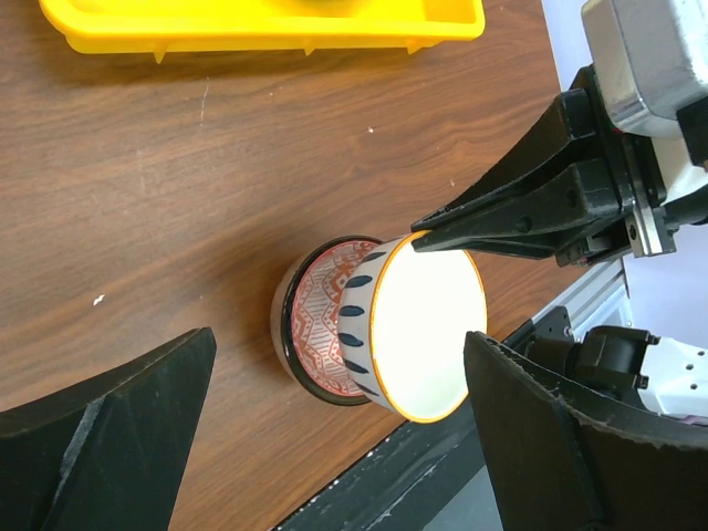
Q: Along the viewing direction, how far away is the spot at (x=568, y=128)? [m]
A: 0.167 meters
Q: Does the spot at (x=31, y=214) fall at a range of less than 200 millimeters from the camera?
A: no
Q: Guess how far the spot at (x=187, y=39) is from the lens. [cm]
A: 27.0 centimeters
